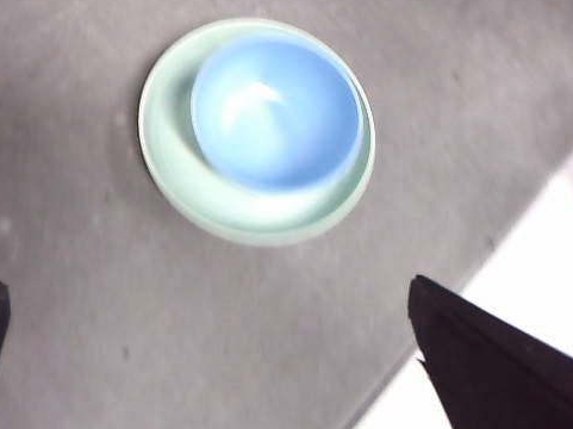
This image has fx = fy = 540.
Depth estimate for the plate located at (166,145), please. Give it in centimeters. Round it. Estimated at 45 centimetres.
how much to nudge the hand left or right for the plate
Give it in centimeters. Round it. Probably 4 centimetres to the left.
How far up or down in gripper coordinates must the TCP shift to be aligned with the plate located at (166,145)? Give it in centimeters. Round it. Move 7 centimetres down.
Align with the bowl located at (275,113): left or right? Right for the bowl.
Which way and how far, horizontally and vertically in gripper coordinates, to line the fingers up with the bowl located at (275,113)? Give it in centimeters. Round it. Move 5 centimetres to the right and 5 centimetres down.
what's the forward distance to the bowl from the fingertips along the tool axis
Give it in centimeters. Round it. Approximately 35 centimetres.
